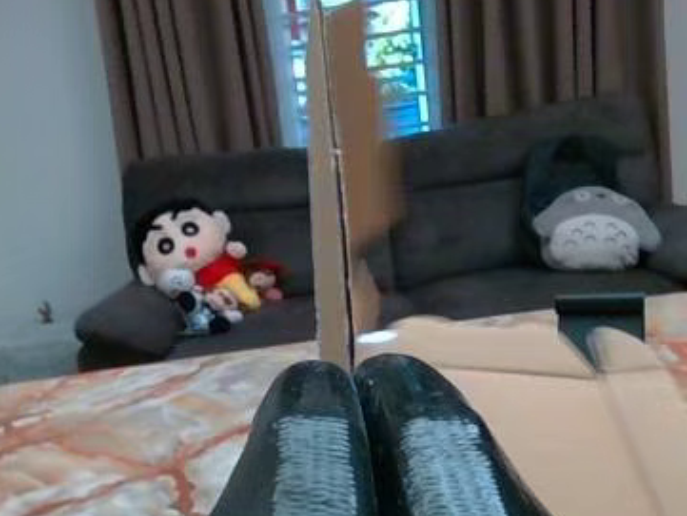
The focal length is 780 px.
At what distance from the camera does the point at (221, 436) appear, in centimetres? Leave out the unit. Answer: 57.7
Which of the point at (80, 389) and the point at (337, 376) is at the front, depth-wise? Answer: point at (337, 376)
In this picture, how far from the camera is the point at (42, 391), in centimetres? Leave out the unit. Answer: 77.5
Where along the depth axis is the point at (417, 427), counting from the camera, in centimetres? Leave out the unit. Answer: 7.1
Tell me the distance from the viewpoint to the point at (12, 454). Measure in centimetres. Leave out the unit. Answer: 60.0
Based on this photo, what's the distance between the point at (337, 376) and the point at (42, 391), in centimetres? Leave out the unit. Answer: 76.8
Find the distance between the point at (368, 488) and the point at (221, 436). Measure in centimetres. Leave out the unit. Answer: 53.5
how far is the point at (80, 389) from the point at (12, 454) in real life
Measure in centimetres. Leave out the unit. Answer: 16.7
